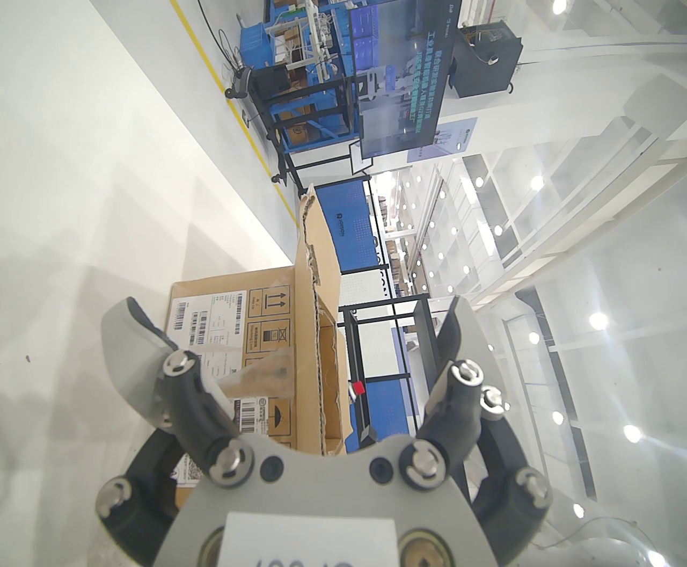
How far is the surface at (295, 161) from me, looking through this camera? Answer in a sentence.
It's 346 cm away.
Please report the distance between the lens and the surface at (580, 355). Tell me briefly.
Somewhere near 401 cm.
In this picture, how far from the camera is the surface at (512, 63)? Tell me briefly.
Depth: 256 cm.
